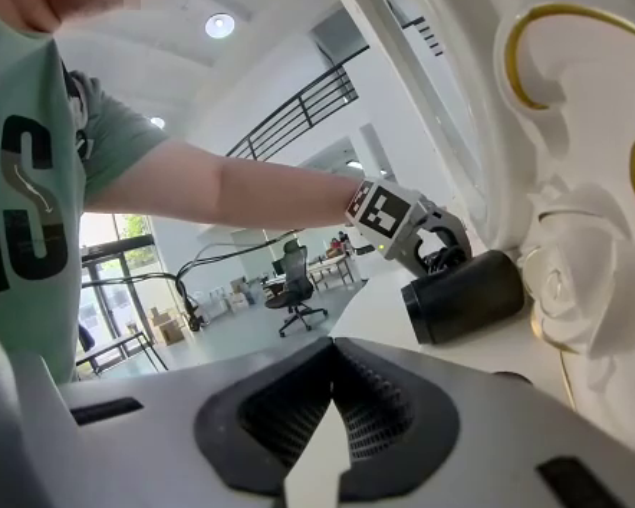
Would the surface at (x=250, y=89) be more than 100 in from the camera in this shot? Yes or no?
Yes.
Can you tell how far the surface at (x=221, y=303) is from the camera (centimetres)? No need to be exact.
About 589 cm.
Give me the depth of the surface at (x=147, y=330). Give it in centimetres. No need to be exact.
About 456 cm.
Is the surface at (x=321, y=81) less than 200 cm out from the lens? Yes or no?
No.
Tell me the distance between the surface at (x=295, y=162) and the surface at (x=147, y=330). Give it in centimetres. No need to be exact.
About 529 cm.
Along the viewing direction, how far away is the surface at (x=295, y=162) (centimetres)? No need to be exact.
About 381 cm.
